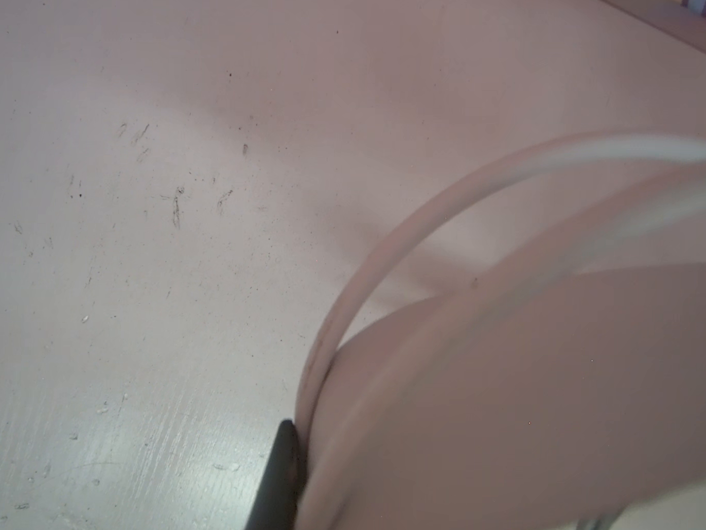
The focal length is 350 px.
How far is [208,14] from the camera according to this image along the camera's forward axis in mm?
182

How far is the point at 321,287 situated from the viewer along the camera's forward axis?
0.214 metres

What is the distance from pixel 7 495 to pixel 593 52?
44.2 centimetres

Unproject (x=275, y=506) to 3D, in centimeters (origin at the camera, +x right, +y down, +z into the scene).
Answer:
(-1.5, 4.3, 6.6)

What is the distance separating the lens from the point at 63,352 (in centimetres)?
17.9

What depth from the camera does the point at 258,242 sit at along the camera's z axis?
0.201 m

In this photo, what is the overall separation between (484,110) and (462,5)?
0.202 feet

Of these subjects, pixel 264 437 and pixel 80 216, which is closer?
pixel 80 216

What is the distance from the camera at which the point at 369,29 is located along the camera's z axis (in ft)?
0.677

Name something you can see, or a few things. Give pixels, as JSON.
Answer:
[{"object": "white headset", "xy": [529, 397]}]

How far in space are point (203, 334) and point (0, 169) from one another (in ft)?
0.463

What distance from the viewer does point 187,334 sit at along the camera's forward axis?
0.196m

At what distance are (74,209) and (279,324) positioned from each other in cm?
13.3

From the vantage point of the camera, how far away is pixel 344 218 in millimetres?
213

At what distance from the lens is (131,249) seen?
0.602 feet

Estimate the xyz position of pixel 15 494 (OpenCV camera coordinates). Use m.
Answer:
(-0.196, 0.125, 0.180)

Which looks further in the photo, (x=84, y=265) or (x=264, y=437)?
(x=264, y=437)
